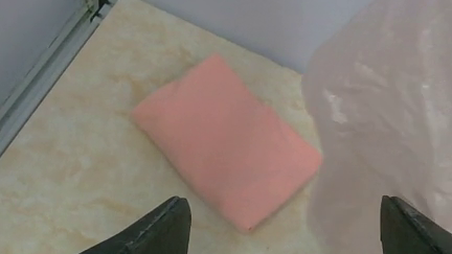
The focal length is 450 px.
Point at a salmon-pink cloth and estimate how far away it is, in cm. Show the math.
Location: (238, 153)
Opposite edges: (169, 84), (286, 201)
Span in pixels = sqrt((286 - 169)^2 + (201 - 84)^2) = 165 px
Real span ≈ 22.2 cm
Distance from the camera = focal length * real span / span in pixels = 450 * 22.2 / 165 = 60.5 cm
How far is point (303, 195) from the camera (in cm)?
64.9
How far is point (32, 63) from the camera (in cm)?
62.7
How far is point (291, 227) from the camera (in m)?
0.619
